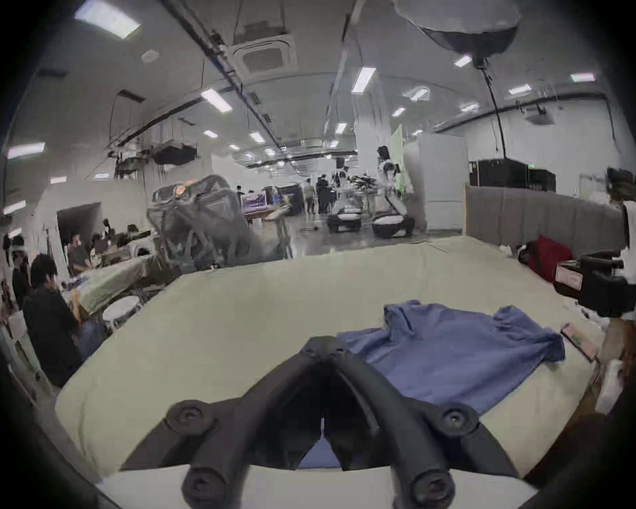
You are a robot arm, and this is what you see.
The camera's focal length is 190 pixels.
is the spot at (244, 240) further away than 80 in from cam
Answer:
No
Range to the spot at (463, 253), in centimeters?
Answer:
82.7
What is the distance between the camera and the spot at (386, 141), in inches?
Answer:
201.8
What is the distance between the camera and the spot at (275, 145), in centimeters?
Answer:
685.9
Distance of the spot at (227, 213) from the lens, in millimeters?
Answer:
1025
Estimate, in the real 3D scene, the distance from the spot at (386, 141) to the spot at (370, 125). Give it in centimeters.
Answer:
71.1
